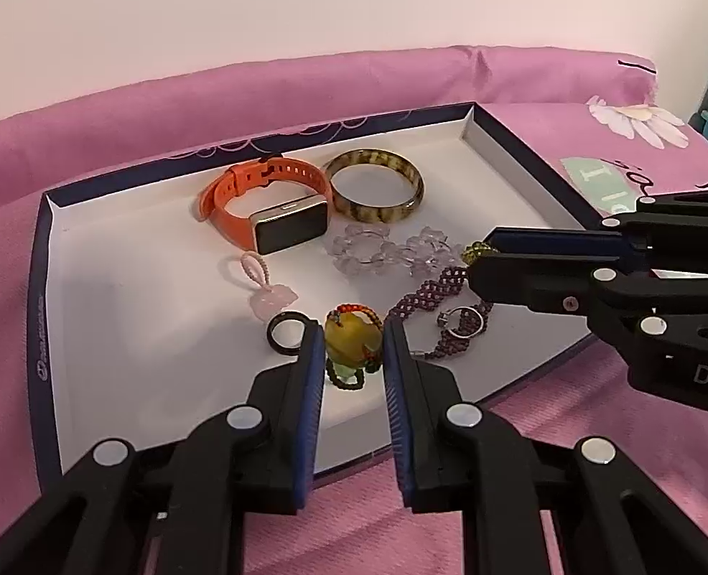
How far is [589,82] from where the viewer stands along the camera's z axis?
0.413 meters

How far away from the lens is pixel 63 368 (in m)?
0.168

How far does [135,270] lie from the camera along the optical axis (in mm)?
210

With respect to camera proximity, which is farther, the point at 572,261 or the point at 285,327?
the point at 285,327

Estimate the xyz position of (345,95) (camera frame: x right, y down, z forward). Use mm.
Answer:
(-7, -145, 313)

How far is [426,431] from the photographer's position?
0.267ft

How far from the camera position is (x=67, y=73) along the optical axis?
23.0cm

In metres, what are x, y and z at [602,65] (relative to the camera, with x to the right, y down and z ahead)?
(0.295, -0.248, 0.410)

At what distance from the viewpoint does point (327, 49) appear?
0.304 m

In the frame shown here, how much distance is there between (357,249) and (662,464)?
198 millimetres

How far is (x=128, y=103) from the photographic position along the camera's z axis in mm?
254

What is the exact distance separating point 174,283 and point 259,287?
4.4 cm

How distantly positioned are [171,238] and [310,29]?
18.8 centimetres

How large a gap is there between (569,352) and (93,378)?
0.210 metres

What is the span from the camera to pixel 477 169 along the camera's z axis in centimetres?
29.2

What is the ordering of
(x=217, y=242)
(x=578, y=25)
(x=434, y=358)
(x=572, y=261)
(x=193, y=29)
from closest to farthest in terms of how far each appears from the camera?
1. (x=572, y=261)
2. (x=434, y=358)
3. (x=217, y=242)
4. (x=193, y=29)
5. (x=578, y=25)

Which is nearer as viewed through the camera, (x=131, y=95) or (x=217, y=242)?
(x=217, y=242)

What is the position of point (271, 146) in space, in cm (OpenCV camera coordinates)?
(-5.0, -8.3, 25.0)

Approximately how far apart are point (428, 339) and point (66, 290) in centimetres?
18.5

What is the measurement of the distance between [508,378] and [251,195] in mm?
174

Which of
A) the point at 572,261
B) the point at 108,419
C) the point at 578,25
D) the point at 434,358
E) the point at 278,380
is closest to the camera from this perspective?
the point at 278,380

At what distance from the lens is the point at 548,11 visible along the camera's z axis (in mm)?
350

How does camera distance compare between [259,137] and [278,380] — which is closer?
[278,380]
